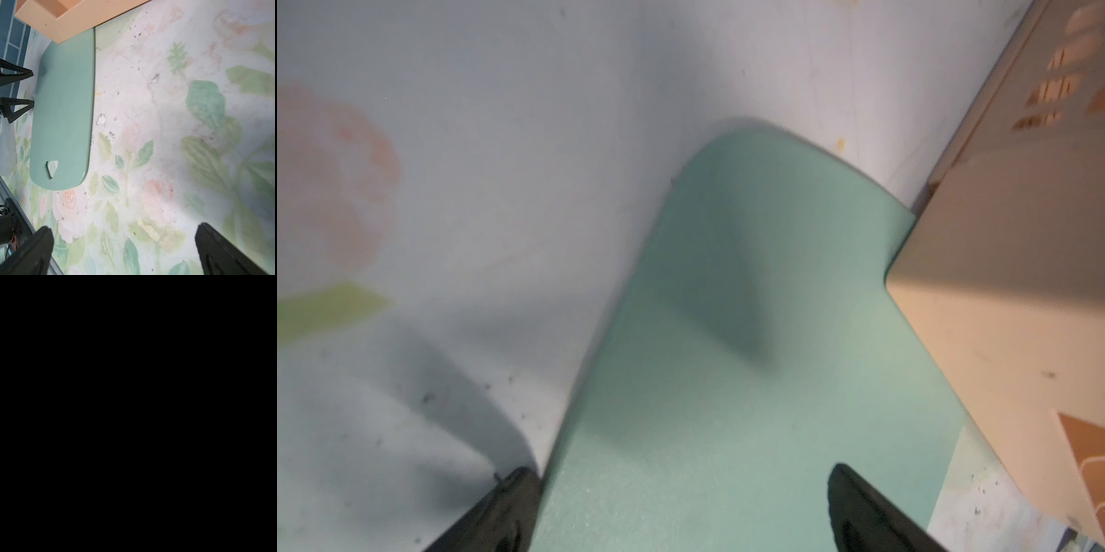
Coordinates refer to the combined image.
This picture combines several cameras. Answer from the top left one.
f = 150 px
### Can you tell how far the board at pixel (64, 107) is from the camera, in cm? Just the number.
31.1

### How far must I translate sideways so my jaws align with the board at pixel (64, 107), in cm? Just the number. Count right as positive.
-11.2

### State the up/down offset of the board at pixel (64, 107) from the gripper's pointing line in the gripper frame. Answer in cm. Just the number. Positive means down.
-0.6

